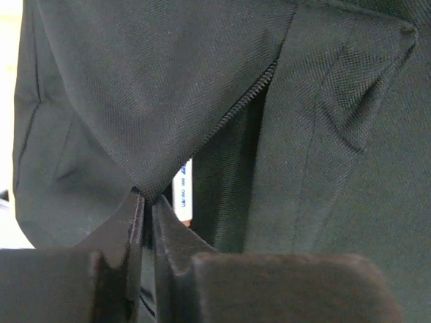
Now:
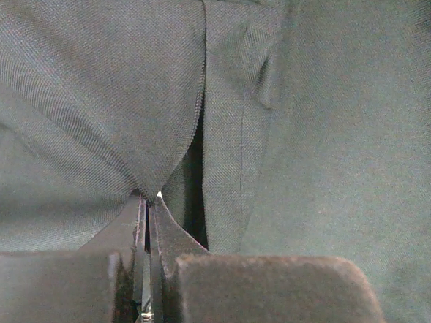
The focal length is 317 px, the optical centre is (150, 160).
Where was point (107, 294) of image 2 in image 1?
on the gripper
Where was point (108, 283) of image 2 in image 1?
on the gripper
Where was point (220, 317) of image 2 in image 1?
on the gripper
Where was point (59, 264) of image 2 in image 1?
on the gripper
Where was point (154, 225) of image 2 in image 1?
on the gripper
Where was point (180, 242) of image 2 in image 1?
on the gripper
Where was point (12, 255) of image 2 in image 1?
on the gripper
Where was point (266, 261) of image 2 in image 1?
on the gripper
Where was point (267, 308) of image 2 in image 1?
on the gripper
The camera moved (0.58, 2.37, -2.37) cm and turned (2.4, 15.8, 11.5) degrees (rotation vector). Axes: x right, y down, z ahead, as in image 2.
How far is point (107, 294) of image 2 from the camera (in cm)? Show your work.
In image 1: it moves with the camera, so can't triangulate
Depth ~ 3.3 cm
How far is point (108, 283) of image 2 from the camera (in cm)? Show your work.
In image 1: it moves with the camera, so can't triangulate
Depth ~ 3.4 cm
